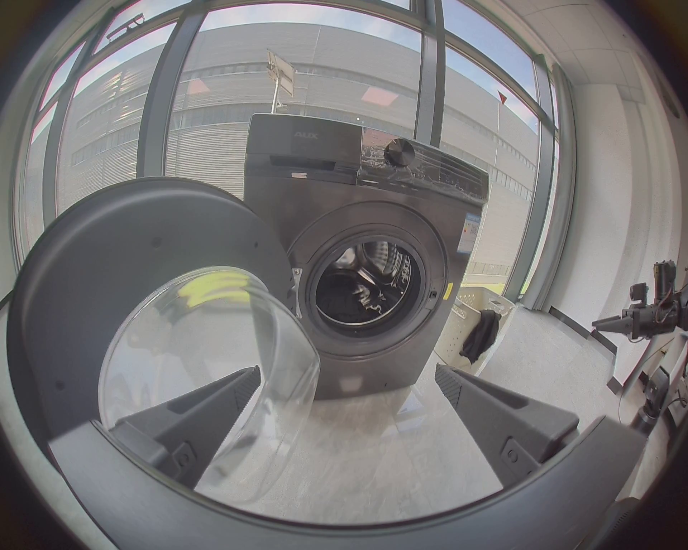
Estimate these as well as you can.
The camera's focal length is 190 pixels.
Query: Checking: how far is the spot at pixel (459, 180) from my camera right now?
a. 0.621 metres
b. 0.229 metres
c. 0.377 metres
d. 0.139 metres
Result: c.
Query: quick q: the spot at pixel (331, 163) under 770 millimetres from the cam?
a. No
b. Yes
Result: b.
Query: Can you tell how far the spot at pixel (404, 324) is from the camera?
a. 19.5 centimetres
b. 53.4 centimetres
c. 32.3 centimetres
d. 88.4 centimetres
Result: b.
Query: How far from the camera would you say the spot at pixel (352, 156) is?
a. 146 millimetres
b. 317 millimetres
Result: b.
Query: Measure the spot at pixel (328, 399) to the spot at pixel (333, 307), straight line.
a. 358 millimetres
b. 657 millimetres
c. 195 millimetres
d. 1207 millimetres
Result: a.
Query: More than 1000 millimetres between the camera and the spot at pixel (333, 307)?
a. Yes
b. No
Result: b.
